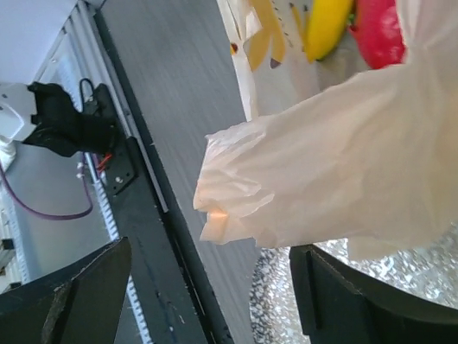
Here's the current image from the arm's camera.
Question: If the gripper's fingertips can travel only 20 centimetres, is the bag @ (380, 160) within reach?
[A] No
[B] Yes
Answer: [B] Yes

Question: Which sideways direction, as seen in the image, moves the gripper away from the yellow fruit @ (326, 26)?
[A] left
[B] right
Answer: [A] left

Question: In comparison to the yellow fruit @ (326, 26), how is the bag @ (380, 160) placed relative to the camera: closer or farther?
[A] closer
[B] farther
Answer: [A] closer

Question: Select up or down. In the frame, which way is the bag @ (380, 160) from the yellow fruit @ (326, 26)?
[A] up
[B] down
Answer: [B] down

